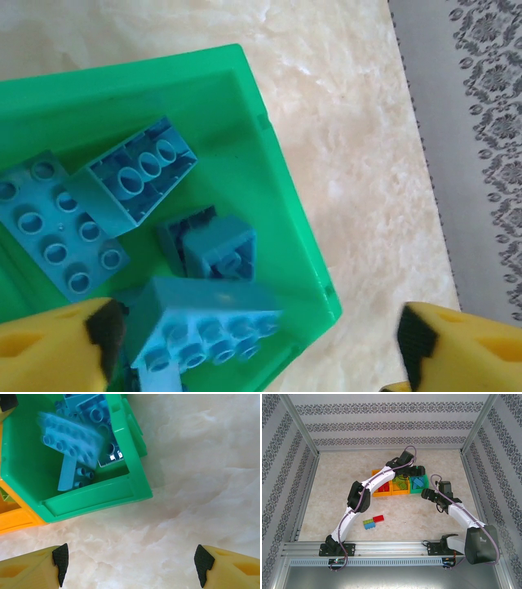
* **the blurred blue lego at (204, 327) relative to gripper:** left: 23 mm, down: 36 mm, forward: 27 mm
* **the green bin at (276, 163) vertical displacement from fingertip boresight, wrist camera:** up: 22 mm
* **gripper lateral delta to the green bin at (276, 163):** right: 8 mm
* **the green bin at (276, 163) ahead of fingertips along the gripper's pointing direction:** 69 mm
